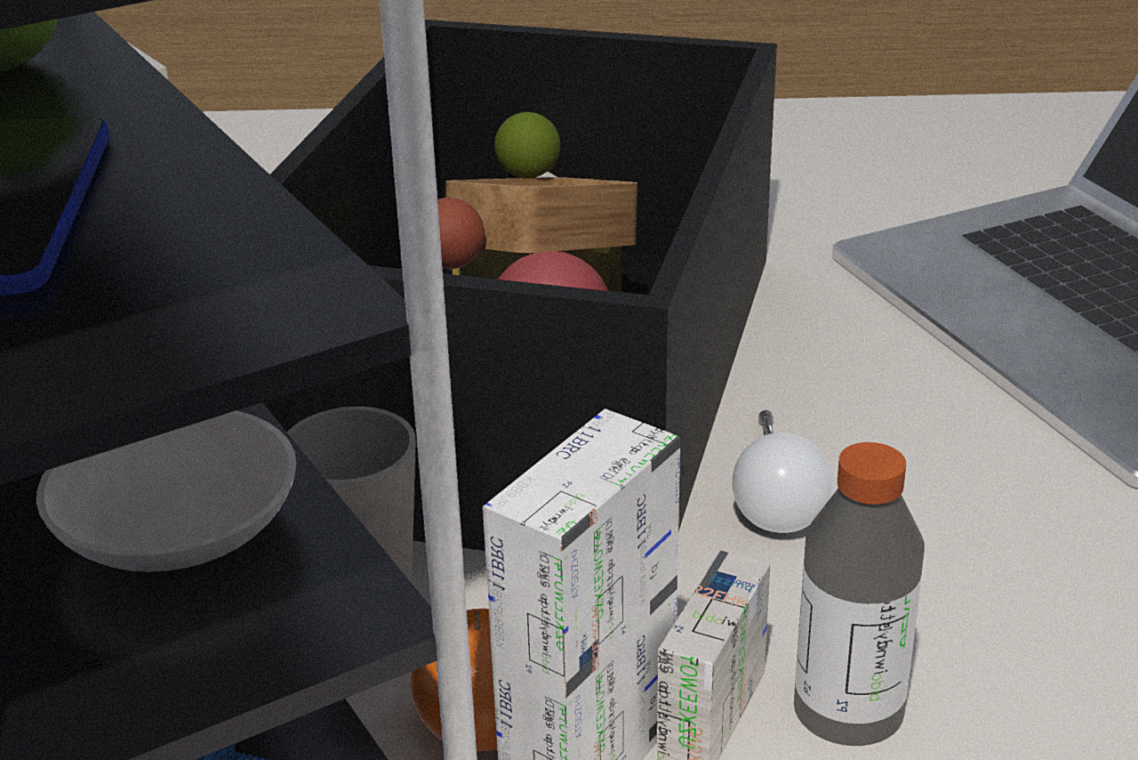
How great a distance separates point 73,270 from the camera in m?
0.587

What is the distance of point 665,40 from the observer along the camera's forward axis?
44.09 inches

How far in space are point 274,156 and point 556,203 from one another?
0.495m

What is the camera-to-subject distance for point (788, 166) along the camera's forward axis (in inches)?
52.85

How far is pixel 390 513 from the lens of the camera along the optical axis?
31.83 inches

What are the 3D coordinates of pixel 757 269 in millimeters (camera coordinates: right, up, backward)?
(136, 79, -1154)

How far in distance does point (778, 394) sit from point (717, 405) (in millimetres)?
48

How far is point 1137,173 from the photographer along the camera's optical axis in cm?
122.6

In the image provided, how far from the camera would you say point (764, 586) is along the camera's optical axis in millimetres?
782

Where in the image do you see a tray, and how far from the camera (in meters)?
(551,212), 0.960 meters

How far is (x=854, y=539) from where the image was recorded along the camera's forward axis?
722 millimetres

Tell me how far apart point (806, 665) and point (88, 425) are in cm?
39.6

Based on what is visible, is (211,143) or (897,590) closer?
(211,143)

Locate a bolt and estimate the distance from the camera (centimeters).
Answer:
(766, 421), 100.6 centimeters

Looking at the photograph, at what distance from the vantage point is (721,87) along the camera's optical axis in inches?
44.26

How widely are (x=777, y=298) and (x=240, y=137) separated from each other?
1.760 ft

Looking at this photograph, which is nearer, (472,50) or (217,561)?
(217,561)

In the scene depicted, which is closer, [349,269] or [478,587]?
[349,269]

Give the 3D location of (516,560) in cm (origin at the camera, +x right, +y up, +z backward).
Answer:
(-2.2, -7.4, -66.5)
